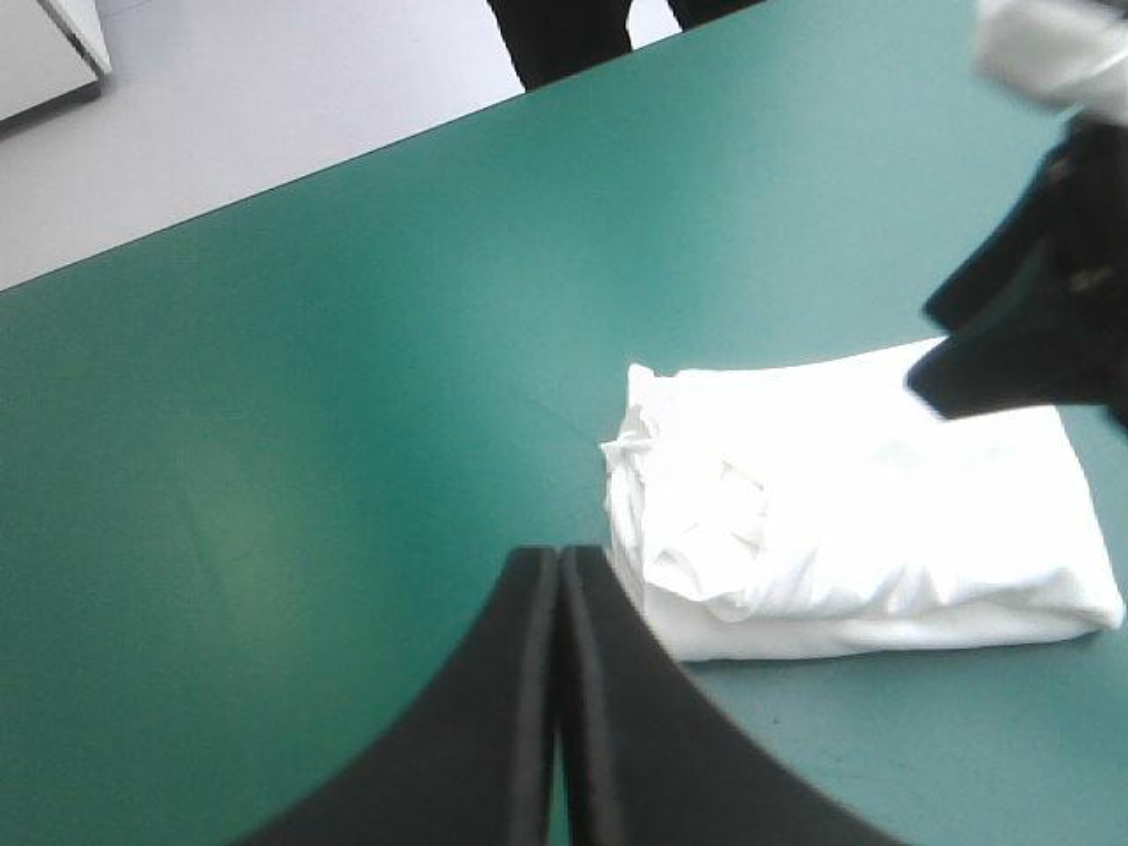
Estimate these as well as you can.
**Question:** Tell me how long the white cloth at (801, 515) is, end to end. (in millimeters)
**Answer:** Looks like 239mm.

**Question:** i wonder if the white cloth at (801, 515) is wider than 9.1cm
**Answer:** Yes

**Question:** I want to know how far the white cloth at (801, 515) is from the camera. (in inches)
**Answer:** About 17.8in from the camera.

